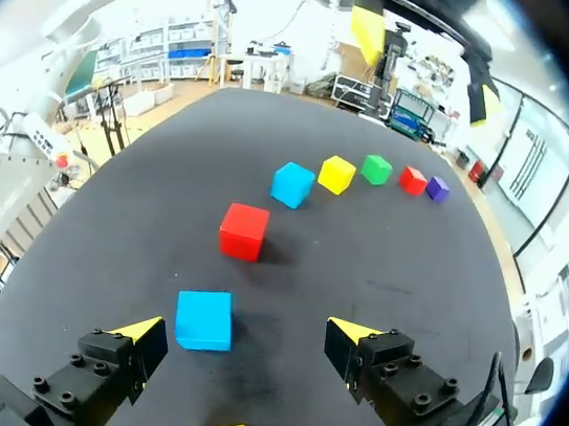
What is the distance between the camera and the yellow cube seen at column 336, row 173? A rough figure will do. around 0.22 meters
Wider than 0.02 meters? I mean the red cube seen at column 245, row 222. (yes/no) yes
